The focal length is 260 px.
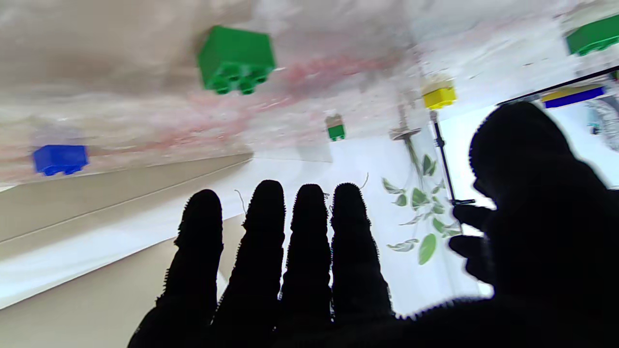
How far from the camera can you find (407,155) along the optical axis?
3.051ft

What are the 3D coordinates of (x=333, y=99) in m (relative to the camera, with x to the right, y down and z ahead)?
(0.038, -0.086, 0.309)

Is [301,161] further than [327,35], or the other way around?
[301,161]

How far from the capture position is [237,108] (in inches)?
10.35

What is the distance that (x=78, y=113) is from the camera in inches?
7.39

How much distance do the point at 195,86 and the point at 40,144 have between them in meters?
0.160

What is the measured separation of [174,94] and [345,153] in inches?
23.44

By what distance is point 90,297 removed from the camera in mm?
358

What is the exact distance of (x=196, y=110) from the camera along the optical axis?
0.242m

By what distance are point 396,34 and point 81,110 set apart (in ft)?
0.742

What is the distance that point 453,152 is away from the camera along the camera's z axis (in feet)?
3.368

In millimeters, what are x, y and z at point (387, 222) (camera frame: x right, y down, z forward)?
(262, 149, 800)

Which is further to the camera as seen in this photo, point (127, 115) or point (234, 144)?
point (234, 144)

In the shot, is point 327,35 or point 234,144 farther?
point 234,144

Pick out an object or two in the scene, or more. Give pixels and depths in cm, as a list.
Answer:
- brick (235, 59): 13.0 cm

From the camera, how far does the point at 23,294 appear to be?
0.320m

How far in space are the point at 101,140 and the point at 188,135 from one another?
86mm

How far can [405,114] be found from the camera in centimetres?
52.6
